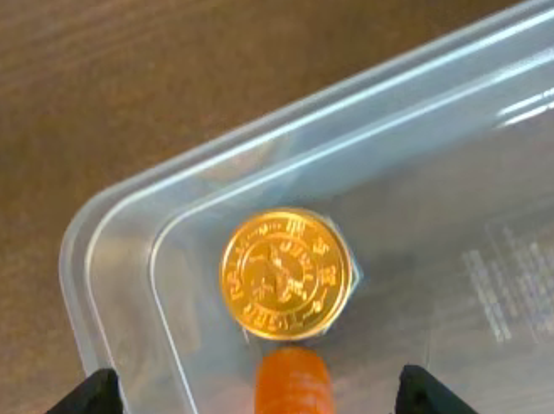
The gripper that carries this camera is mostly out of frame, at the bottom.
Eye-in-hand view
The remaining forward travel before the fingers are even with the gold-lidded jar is 6.4 centimetres.
